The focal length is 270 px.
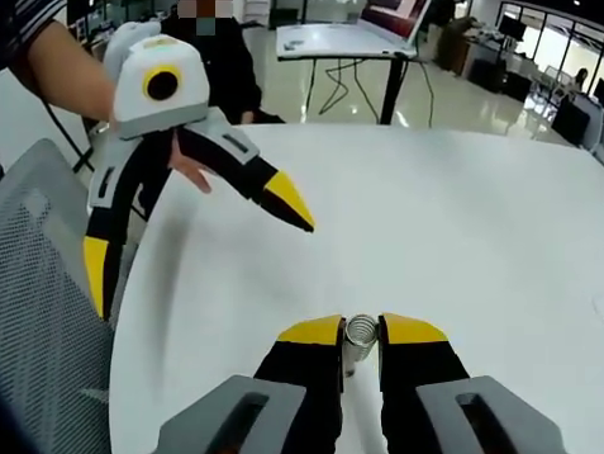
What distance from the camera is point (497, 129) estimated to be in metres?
2.261

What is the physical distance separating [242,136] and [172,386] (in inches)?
8.70

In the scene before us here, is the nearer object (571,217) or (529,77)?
(571,217)

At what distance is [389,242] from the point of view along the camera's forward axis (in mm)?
288

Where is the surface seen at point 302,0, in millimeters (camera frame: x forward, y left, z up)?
(3677, 230, 4118)

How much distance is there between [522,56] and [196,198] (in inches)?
215.39

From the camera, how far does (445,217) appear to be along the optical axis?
31.2 centimetres

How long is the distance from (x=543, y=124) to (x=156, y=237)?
15.471ft

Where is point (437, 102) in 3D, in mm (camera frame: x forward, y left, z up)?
(2657, -1581, 1491)

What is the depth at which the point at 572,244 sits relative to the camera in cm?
26.0

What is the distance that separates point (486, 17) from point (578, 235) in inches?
232.15

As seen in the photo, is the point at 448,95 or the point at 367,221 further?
the point at 448,95

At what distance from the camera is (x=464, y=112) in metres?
2.522

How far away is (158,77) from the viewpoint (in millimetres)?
134

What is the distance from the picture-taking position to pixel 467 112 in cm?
255.2

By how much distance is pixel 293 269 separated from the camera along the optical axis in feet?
0.879

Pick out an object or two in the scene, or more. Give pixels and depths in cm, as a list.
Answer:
- spring [360, 331]: 12.0 cm

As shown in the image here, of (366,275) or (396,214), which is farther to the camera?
(396,214)
